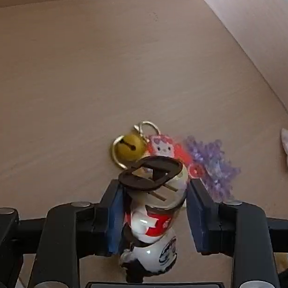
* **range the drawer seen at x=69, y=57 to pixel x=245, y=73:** 247 mm
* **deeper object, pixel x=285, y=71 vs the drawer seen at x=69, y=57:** pixel x=285, y=71
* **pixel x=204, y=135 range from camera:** 356 mm
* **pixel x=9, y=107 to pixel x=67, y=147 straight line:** 56 mm
